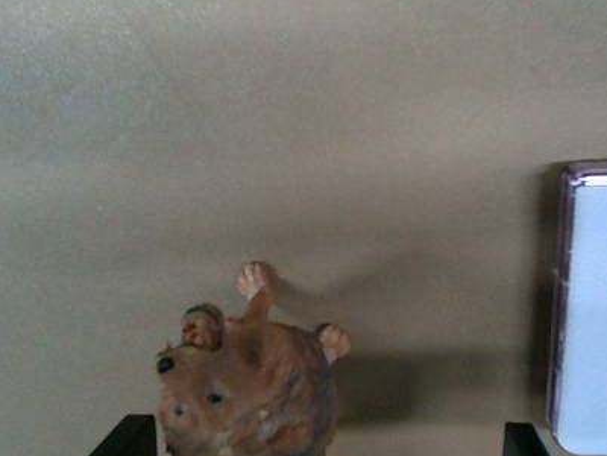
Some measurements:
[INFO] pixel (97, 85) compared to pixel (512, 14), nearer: pixel (512, 14)
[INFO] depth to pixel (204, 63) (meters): 0.153
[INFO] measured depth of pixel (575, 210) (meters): 0.135
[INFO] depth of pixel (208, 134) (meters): 0.159
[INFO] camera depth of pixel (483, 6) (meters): 0.136
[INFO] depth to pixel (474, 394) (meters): 0.175
